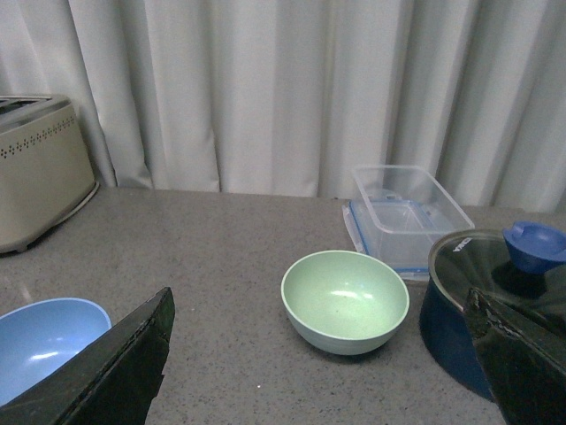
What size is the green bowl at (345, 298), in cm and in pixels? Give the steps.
Actual size ≈ 13.0 cm
Edge pixels: (284, 302), (409, 302)
Size in pixels = 409 − 284 = 125 px
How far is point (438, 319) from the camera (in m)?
0.351
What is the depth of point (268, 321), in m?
0.415
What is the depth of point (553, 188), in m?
0.618
